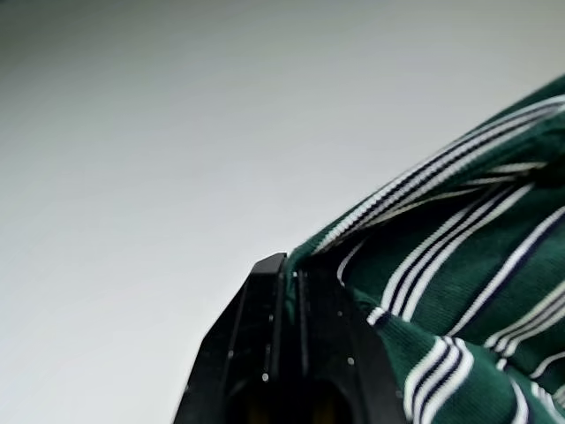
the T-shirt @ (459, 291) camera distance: 0.09 m
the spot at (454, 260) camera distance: 0.09 m
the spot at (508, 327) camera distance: 0.09 m
